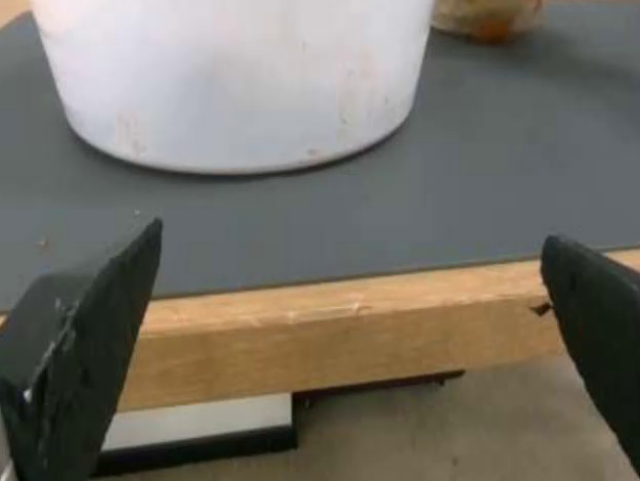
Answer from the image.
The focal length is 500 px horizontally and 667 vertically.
Q: quick q: the spot at column 393, row 435 farther from cam than the white bowl seen at column 230, row 15?
1: No 2: Yes
A: 2
Q: quick q: the spot at column 74, row 55 farther from cam than the spot at column 263, row 386?
1: No 2: Yes
A: 2
Q: quick q: the spot at column 99, row 185 farther from cam than the spot at column 489, row 252?
1: Yes 2: No
A: 1
